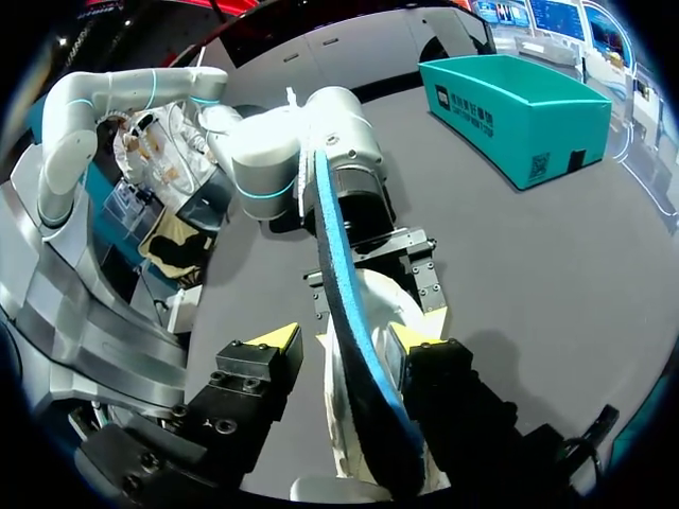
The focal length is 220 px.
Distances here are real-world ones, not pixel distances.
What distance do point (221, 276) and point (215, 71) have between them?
1.653 ft

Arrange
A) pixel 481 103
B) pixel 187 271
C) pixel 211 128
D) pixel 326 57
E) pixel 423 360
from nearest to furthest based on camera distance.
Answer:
pixel 423 360, pixel 481 103, pixel 211 128, pixel 187 271, pixel 326 57

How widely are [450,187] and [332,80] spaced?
2.259m

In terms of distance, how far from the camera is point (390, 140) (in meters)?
0.464

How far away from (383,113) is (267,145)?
18.38 inches

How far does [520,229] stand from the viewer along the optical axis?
227 mm

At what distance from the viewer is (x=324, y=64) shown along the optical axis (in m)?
1.719

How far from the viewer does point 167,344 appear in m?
0.506

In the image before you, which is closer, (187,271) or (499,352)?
(499,352)

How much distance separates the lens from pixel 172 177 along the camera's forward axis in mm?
921

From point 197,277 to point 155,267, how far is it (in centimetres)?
36.7

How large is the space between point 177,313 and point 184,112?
82.3 centimetres

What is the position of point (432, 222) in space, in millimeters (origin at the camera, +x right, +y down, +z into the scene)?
(121, -31, 293)

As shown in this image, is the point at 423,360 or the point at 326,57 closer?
the point at 423,360

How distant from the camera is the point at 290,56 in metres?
1.595

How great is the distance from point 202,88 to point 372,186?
518 millimetres

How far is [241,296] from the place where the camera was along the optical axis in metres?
0.347

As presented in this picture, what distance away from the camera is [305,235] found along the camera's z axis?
0.373 meters

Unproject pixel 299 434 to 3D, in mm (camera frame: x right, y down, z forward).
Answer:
(-50, 214, 182)

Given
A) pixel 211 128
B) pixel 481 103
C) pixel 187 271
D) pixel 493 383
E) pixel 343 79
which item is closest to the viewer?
pixel 493 383

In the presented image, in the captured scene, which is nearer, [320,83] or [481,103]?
[481,103]

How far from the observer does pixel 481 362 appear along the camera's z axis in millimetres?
168

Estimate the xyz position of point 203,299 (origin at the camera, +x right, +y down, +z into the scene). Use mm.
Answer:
(-287, 112, 383)
